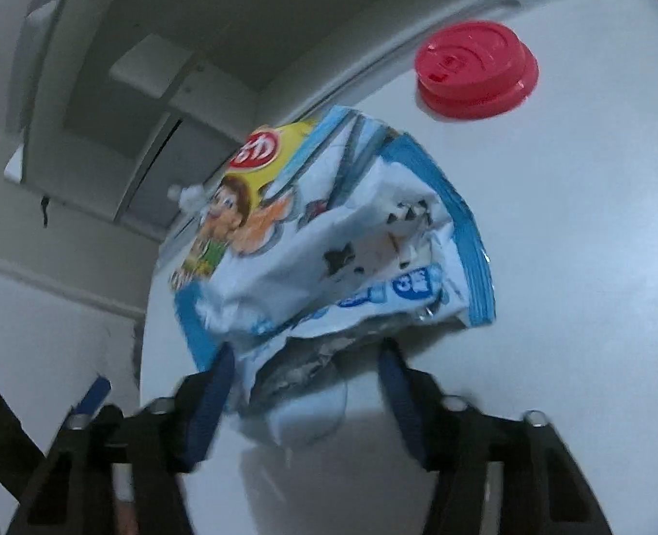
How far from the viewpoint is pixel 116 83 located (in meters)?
0.206

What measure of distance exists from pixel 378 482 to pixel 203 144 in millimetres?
379

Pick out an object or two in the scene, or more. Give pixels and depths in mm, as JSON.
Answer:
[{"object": "blue-and-white wrapper", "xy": [344, 267], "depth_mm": 115}, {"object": "red lid", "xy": [475, 71], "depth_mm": 123}]

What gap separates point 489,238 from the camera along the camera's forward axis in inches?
4.71

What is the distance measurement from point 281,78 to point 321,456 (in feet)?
1.407

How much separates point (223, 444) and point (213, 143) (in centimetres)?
33.1

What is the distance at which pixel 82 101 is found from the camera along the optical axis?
1.016 ft

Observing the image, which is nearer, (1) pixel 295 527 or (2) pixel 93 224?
(1) pixel 295 527

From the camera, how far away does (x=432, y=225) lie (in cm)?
11.6

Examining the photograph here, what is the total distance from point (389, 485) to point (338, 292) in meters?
0.095

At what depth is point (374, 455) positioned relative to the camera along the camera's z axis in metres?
0.120

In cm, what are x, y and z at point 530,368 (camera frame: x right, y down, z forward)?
(7.9, 3.8, 9.1)

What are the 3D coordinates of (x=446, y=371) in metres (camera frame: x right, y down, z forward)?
(0.051, 0.044, 0.115)

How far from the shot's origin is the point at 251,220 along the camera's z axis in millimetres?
157

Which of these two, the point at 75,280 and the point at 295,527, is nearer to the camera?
the point at 295,527

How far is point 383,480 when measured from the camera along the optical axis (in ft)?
0.367

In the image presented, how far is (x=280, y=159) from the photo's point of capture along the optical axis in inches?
6.05

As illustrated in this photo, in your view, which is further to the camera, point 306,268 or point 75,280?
point 75,280
